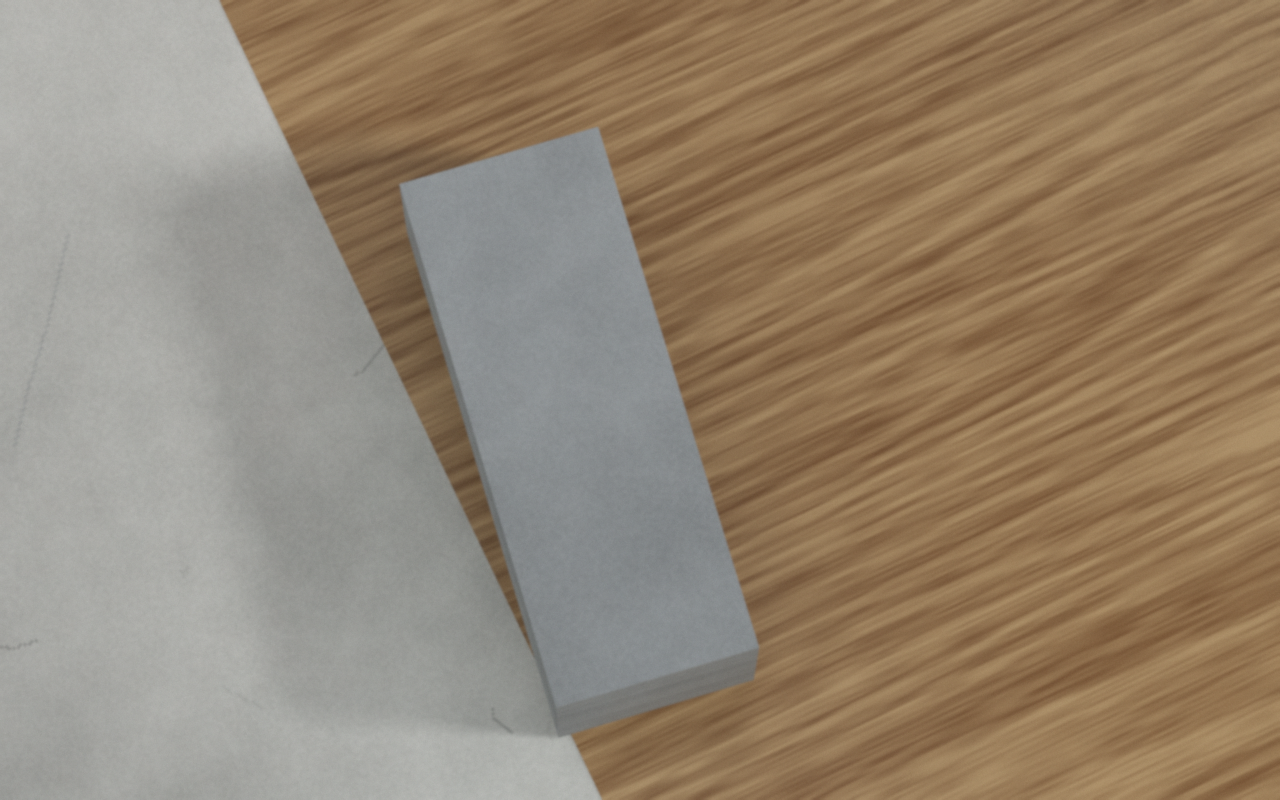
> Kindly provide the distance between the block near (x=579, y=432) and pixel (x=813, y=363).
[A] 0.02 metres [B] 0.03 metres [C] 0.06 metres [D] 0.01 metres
C
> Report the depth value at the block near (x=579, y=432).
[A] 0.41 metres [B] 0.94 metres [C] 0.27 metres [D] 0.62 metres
B
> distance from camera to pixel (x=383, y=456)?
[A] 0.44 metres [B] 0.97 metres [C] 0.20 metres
B
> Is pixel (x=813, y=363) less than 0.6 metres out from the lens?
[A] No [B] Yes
A
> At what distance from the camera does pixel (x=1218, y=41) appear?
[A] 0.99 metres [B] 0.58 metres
A
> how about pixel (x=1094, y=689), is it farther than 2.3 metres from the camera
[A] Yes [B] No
B
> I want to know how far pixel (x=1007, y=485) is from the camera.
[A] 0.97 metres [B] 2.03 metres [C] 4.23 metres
A
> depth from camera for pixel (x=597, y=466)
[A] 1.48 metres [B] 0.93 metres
B
